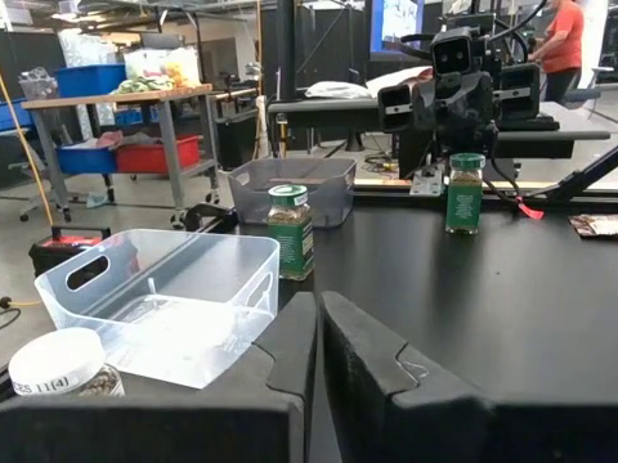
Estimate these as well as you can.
Input: Which vertical edge of the frame is the closest one to the white lid, right or left?
Output: left
Input: If you numbered the green-lidded jar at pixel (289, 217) and the white lid from left to right, which would get number 1: the white lid or the green-lidded jar?
Output: the white lid
Input: Someone ordered these by distance from the lens, farthest first: the white lid, then the green-lidded jar. Is that correct or wrong?
Output: wrong
Input: If this were one lens of a stereo pair, which would show the larger disparity between left and right images: the white lid or the green-lidded jar?
Output: the white lid
